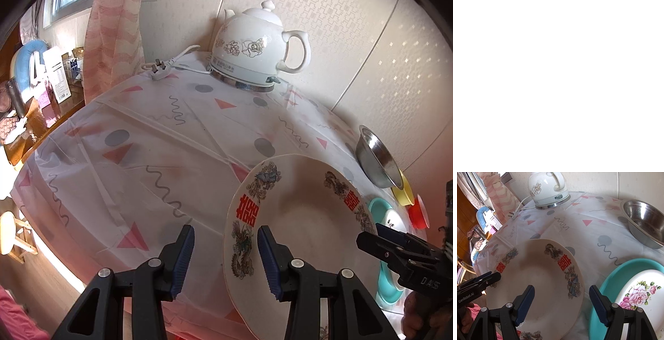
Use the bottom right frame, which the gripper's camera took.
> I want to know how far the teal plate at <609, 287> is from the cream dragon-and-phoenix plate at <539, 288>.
around 11.9 cm
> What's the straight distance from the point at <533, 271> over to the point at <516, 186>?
around 68.3 cm
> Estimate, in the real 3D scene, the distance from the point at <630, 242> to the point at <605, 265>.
around 8.5 cm
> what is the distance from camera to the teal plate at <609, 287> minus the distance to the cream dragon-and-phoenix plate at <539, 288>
around -3.2 cm
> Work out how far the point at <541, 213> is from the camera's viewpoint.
around 31.3 cm
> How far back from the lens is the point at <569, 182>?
around 33.2 cm
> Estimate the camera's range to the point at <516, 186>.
around 49.6 cm
